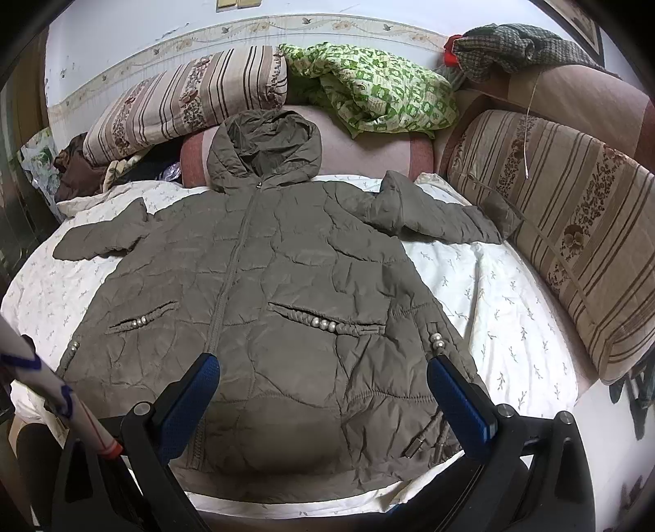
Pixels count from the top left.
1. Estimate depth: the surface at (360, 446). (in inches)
6.9 in.
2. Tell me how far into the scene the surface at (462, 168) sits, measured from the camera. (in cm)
61.6 cm.
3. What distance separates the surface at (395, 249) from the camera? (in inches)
14.1 in.
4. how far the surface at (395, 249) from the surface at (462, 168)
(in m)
0.497 m.
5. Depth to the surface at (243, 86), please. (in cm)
51.2 cm.
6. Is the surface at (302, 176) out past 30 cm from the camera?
Yes.
